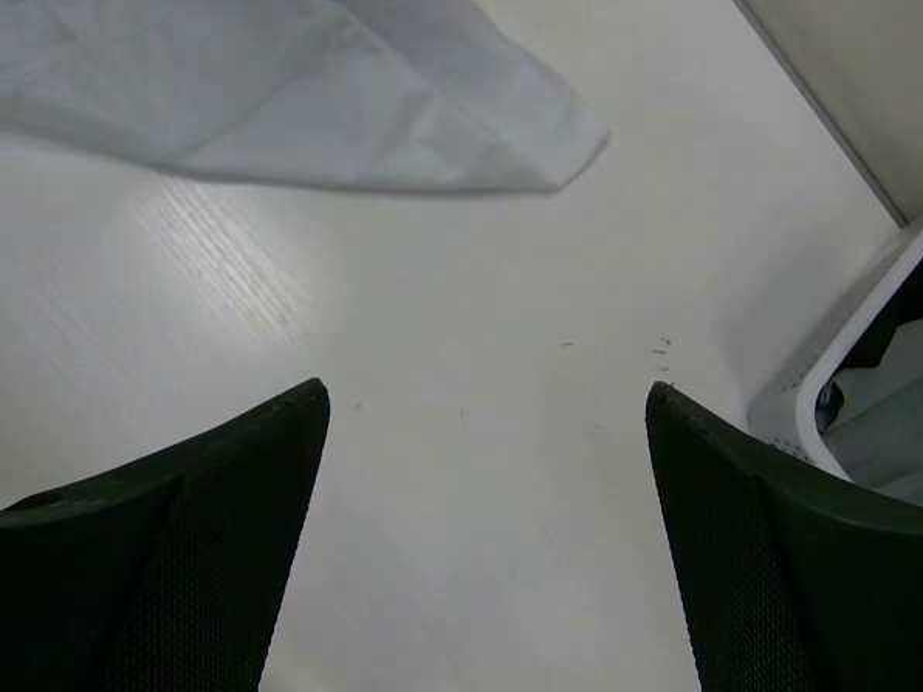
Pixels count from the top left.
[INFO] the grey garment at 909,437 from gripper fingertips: 0.425 m
